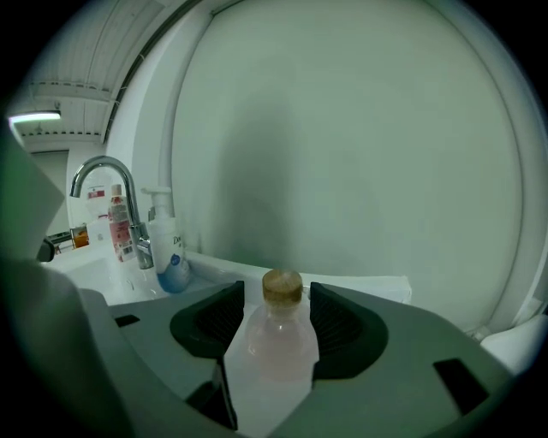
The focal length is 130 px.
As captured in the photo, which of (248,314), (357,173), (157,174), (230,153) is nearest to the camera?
(248,314)

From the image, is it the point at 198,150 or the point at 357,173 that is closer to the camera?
the point at 357,173

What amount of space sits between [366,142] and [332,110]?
10.7cm

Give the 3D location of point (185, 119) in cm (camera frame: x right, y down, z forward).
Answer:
(-35.4, -39.1, 37.5)

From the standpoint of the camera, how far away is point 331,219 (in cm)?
26.8

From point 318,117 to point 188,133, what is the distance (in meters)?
0.442

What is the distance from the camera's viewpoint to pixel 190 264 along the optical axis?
0.219 metres

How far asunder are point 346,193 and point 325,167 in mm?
72

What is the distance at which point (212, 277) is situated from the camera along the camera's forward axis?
8.18 inches

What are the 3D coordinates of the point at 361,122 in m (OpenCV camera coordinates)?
(0.193, -0.213, 0.217)

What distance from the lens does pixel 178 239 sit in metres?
0.180

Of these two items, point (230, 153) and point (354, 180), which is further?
point (230, 153)

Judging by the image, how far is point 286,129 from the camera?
273mm

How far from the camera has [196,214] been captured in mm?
394

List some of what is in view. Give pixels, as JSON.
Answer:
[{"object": "cap", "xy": [282, 289]}, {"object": "bottle", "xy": [275, 342]}]

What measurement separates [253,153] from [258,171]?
0.051m

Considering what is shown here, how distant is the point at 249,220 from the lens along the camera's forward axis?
1.089 feet

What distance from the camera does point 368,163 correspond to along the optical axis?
22.8cm
